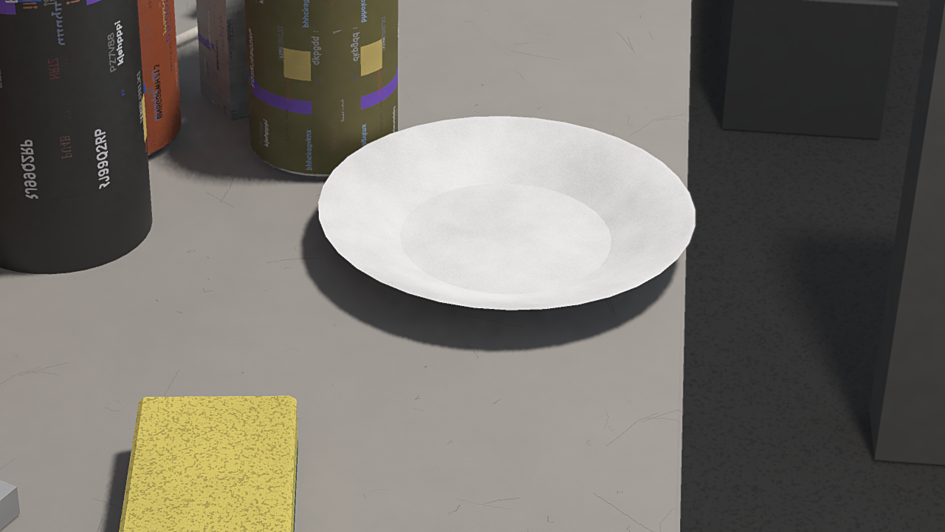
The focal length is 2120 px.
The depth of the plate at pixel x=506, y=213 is 101 cm.
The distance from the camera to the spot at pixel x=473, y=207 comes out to 101 cm.
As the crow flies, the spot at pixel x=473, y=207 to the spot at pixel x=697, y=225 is 184 cm.
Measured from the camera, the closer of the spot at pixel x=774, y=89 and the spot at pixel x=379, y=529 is the spot at pixel x=379, y=529.
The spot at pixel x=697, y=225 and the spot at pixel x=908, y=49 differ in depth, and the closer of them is the spot at pixel x=697, y=225.
